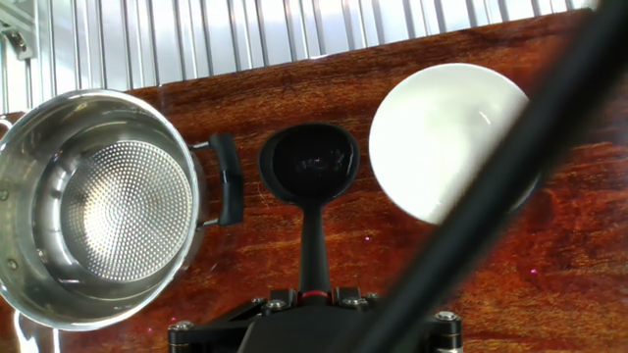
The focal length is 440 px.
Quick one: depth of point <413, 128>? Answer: 56.2 cm
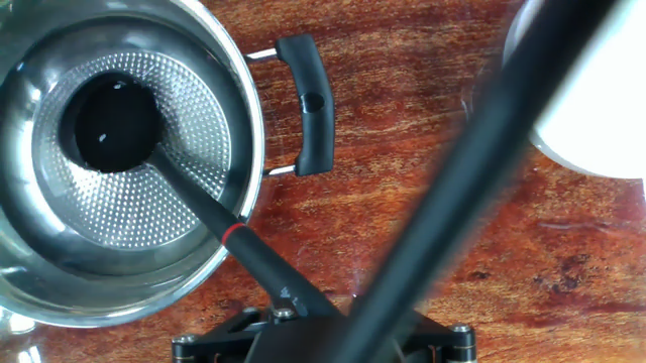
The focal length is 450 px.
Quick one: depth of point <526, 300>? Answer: 44.9 cm
